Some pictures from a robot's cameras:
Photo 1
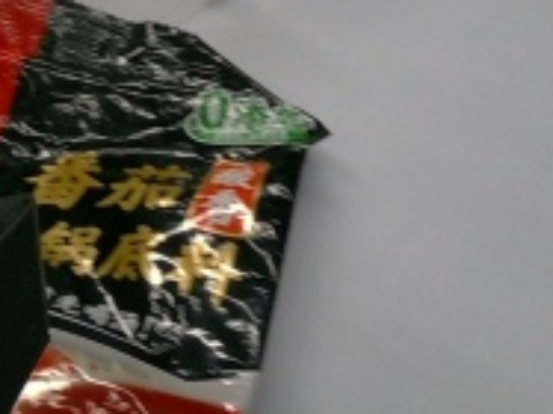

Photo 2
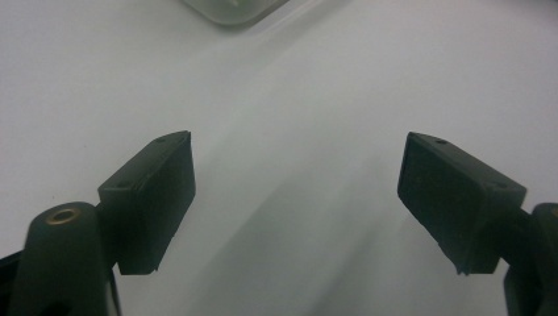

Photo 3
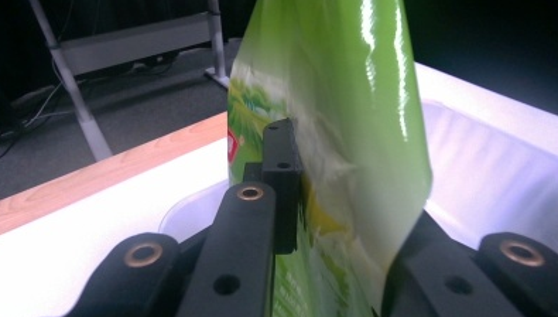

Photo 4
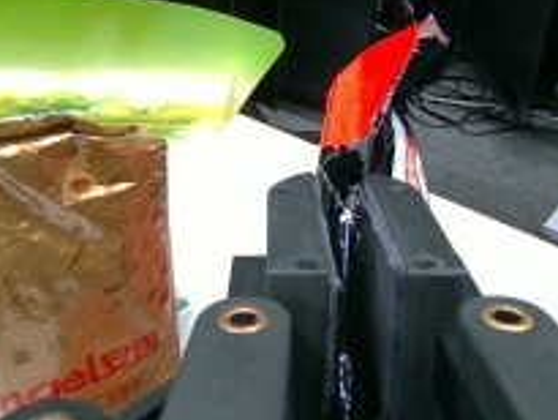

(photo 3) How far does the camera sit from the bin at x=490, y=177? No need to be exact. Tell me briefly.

That's 23cm.

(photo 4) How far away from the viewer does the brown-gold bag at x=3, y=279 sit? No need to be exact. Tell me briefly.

Looks like 17cm.

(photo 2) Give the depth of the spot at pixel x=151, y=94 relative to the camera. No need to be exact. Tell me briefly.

Around 17cm.

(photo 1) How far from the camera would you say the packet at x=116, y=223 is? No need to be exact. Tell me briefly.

18cm.

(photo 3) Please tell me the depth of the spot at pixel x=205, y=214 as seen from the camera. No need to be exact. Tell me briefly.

Its depth is about 18cm.

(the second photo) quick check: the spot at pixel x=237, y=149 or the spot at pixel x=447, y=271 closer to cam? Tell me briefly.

The nearer one is the spot at pixel x=447, y=271.

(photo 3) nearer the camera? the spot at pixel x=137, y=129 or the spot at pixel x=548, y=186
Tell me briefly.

That would be the spot at pixel x=548, y=186.

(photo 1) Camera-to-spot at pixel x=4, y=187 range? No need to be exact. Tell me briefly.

18cm, roughly.

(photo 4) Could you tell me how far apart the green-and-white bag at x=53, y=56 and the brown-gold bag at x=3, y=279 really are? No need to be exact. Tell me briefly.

8cm or so.

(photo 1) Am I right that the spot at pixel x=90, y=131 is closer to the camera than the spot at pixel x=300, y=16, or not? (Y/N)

Y.

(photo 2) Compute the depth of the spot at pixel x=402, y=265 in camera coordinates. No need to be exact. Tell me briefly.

Its depth is about 11cm.

